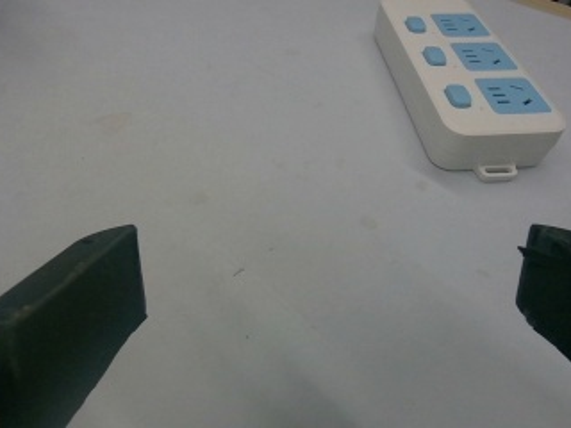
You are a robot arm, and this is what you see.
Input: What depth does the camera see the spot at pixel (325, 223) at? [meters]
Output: 0.196 meters.
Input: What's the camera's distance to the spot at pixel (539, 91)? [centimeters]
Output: 22.4 centimeters.
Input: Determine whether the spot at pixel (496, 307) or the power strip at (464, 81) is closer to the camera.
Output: The spot at pixel (496, 307).
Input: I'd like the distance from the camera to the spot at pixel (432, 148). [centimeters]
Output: 21.9 centimeters.
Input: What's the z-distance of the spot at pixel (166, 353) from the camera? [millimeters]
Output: 154 millimeters.
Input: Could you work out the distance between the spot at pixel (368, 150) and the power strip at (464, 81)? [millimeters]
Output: 71 millimeters.
